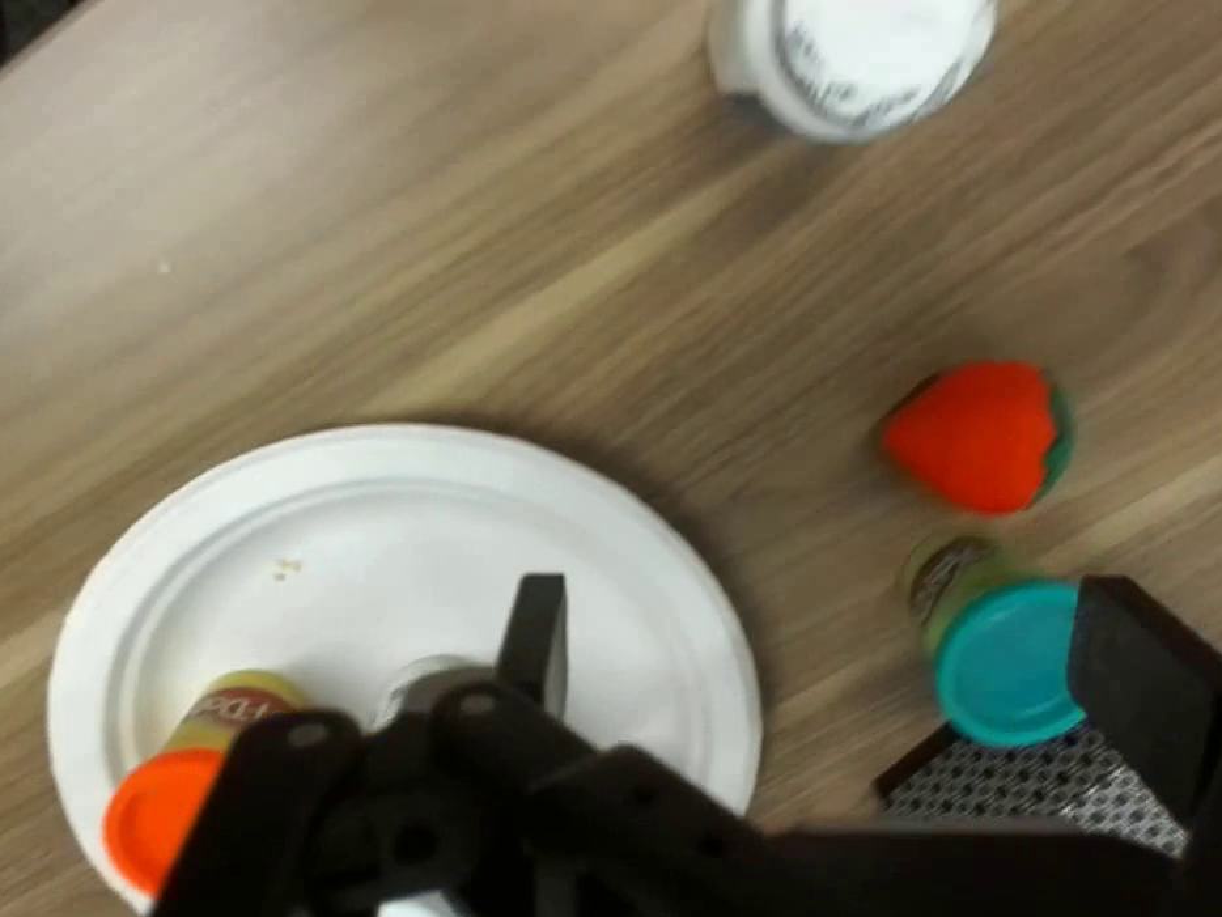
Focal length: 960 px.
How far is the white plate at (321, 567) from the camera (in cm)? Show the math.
True span: about 20.2 cm
Edge pixels: (49, 703), (721, 590)
Apparent span = sqrt((721 - 49)^2 + (703 - 590)^2) = 681 px
Depth = focal length * true span / apparent span = 960 * 20.2 / 681 = 28.5 cm
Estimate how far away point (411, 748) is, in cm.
11.4
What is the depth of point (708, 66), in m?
0.253
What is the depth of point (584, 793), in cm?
9.1
